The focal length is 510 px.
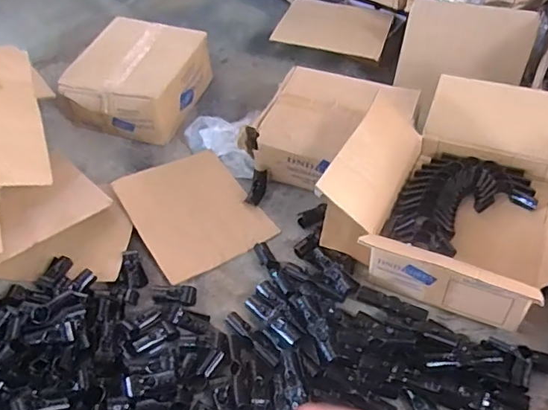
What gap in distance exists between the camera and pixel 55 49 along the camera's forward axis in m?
1.59

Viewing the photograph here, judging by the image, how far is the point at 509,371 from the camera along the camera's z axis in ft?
2.81

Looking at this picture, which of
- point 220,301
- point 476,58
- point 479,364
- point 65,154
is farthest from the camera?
point 476,58

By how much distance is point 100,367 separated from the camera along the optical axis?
83.4cm

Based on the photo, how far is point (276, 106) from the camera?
117.3cm

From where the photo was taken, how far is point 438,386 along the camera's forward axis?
81.5 cm

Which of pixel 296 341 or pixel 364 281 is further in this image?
pixel 364 281

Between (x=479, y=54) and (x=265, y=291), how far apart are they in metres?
0.87

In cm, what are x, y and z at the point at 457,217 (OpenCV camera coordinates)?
(34.9, 2.5, 99.2)

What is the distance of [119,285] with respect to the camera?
0.97 metres

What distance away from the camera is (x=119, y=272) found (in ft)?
3.23

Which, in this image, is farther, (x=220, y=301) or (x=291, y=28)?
(x=291, y=28)

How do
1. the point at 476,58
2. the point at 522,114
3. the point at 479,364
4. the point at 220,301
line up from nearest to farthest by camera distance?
1. the point at 479,364
2. the point at 220,301
3. the point at 522,114
4. the point at 476,58

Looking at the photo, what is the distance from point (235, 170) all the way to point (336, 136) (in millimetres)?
248

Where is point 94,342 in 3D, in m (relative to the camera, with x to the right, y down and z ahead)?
(-0.308, 0.237, 0.863)

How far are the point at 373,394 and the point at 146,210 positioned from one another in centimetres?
58.1

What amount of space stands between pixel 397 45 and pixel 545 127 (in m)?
0.54

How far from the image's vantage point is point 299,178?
1.14 meters

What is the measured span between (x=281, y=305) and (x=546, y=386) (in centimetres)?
45.9

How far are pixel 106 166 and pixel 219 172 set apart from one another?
10.91 inches

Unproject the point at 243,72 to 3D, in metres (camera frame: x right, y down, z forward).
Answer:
(-0.090, -0.382, 1.493)

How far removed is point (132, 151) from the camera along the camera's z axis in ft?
4.10

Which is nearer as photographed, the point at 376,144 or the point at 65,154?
the point at 376,144
